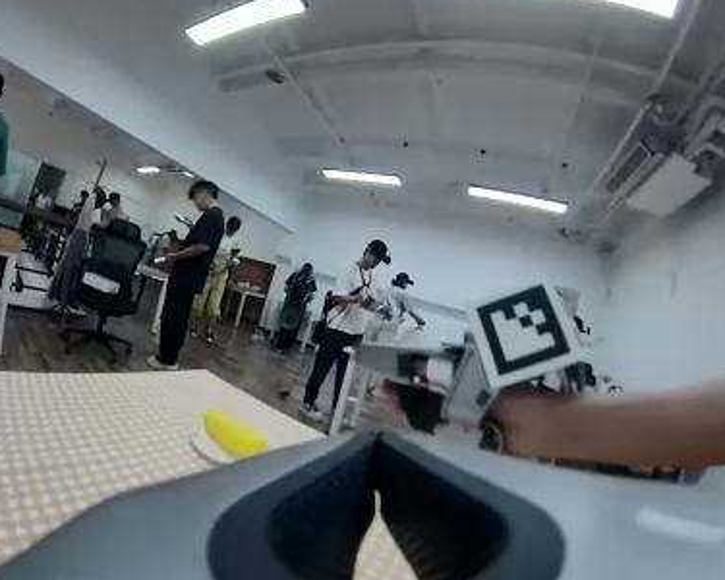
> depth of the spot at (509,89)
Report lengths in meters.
Roughly 2.37 m from the viewpoint.
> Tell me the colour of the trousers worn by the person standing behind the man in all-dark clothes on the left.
The trousers are yellow.
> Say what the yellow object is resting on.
A small pale plate
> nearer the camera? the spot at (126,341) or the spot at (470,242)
The spot at (126,341) is nearer the lens.
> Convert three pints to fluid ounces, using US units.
Three US pints is 48 US fluid ounces.
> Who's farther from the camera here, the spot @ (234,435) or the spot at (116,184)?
The spot at (116,184) is farther.
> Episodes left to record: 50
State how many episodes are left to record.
50 episodes
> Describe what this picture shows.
A gripper's dark jaws are in the foreground by a checkered tabletop with a yellow object on a pale plate, while several people stand around a large white-walled room with tables, an office chair and a square black-and-white marker held near an outstretched arm.
